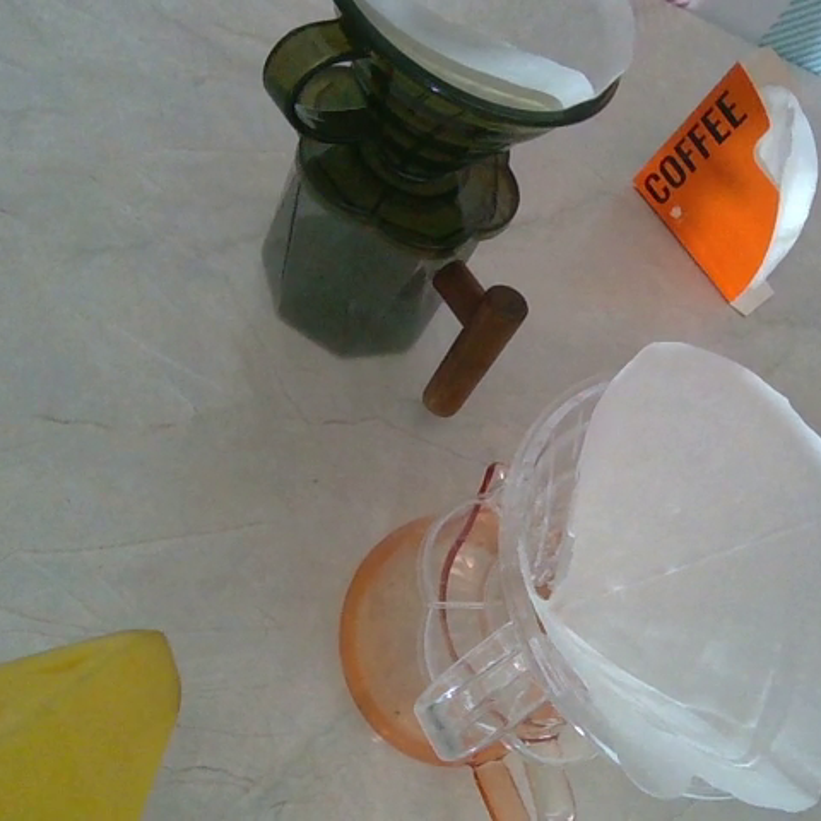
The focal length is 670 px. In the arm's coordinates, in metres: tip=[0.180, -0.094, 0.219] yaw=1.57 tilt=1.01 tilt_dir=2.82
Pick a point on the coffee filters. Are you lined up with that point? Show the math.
Coffee filters: pixel (785, 165)
Spot straight below the gripper: (274, 727)
Error right in the image ~ 0.243 m
Error up in the image ~ 0.311 m
Image right, in the arm's axes = (cos(yaw), sin(yaw)) = (cos(1.57), sin(1.57)) = (0.001, 1.000)
Image up, in the arm's axes = (-sin(yaw), cos(yaw)) = (-1.000, 0.001)
Move = error right * image right + error up * image up = 0.243 * (0.001, 1.000) + 0.311 * (-1.000, 0.001) = (-0.311, 0.243) m
New position = tip + move = (0.180, -0.094) + (-0.311, 0.243) = (-0.131, 0.149) m
Distance to move = sqrt((-0.311)**2 + 0.243**2) = 0.395 m
Lined up (within 0.02 m)? 0.395 >= 0.02, so no
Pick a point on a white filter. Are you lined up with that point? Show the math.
White filter: pixel (722, 584)
Spot straight below the gripper: (274, 727)
Error right in the image ~ 0.098 m
Error up in the image ~ 0.033 m
Image right, in the arm's axes = (cos(yaw), sin(yaw)) = (cos(1.57), sin(1.57)) = (0.001, 1.000)
Image up, in the arm's axes = (-sin(yaw), cos(yaw)) = (-1.000, 0.001)
Move = error right * image right + error up * image up = 0.098 * (0.001, 1.000) + 0.033 * (-1.000, 0.001) = (-0.033, 0.098) m
New position = tip + move = (0.180, -0.094) + (-0.033, 0.098) = (0.147, 0.004) m
Distance to move = sqrt((-0.033)**2 + 0.098**2) = 0.103 m
Lined up (within 0.02 m)? 0.103 >= 0.02, so no
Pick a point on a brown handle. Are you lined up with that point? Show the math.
Brown handle: pixel (472, 351)
Spot straight below the gripper: (274, 727)
Error right in the image ~ 0.051 m
Error up in the image ~ 0.143 m
Image right, in the arm's axes = (cos(yaw), sin(yaw)) = (cos(1.57), sin(1.57)) = (0.001, 1.000)
Image up, in the arm's axes = (-sin(yaw), cos(yaw)) = (-1.000, 0.001)
Move = error right * image right + error up * image up = 0.051 * (0.001, 1.000) + 0.143 * (-1.000, 0.001) = (-0.143, 0.051) m
New position = tip + move = (0.180, -0.094) + (-0.143, 0.051) = (0.037, -0.043) m
Distance to move = sqrt((-0.143)**2 + 0.051**2) = 0.152 m
Lined up (within 0.02 m)? 0.152 >= 0.02, so no
